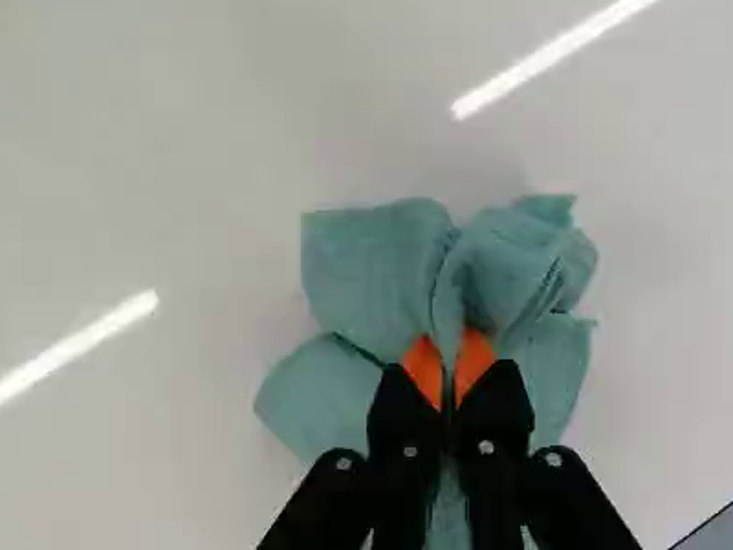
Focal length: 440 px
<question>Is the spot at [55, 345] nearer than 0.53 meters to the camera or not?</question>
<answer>yes</answer>
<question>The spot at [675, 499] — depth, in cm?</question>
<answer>22.3 centimeters</answer>
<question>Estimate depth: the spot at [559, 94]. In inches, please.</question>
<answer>10.4 inches</answer>
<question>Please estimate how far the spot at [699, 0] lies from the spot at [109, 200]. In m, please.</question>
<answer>0.406 meters</answer>
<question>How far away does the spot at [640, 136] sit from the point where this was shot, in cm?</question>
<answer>25.0 centimeters</answer>
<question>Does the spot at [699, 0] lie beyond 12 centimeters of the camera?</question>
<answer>yes</answer>
